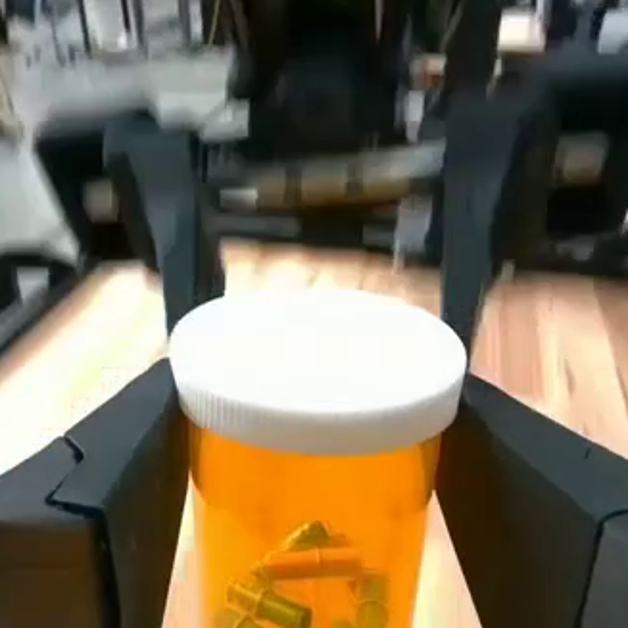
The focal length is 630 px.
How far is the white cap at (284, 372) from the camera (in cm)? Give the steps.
Physical size: about 4.2 cm
Edges: (173, 372), (463, 372)
Apparent size = 463 - 173 = 290 px
Depth = focal length * physical size / apparent size = 630 * 4.2 / 290 = 9.1 cm
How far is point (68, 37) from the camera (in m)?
5.31
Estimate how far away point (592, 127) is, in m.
0.17
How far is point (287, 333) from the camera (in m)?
0.10
